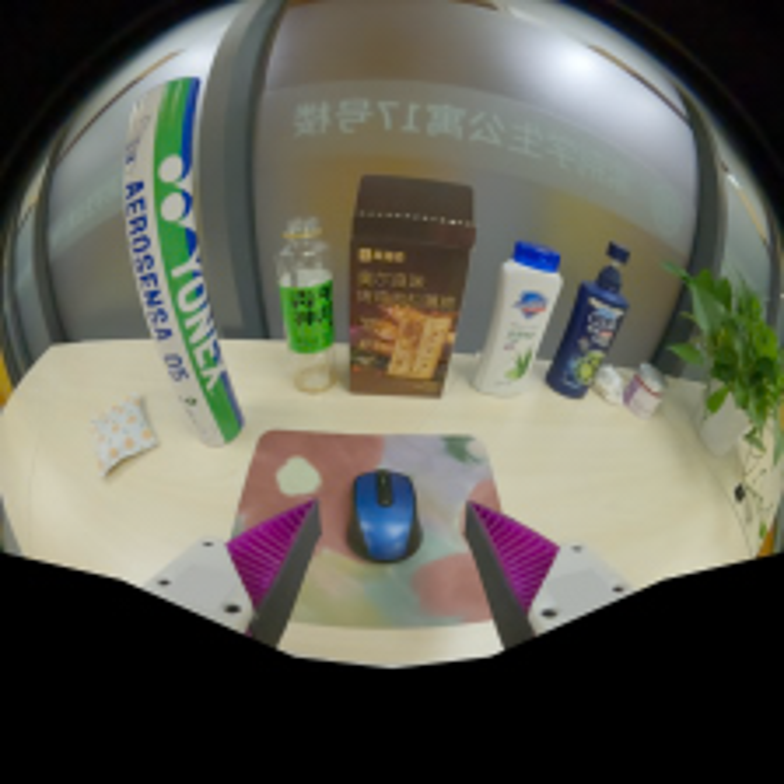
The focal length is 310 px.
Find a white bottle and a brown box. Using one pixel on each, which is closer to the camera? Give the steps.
White bottle: at (530, 285), depth: about 29.8 cm
Brown box: at (411, 239), depth: about 26.0 cm
Depths: 26.0 < 29.8
Answer: brown box
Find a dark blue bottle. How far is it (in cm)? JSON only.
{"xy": [600, 309], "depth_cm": 31.4}
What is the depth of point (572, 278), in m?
0.480
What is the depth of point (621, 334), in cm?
54.7
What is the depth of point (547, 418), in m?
0.377
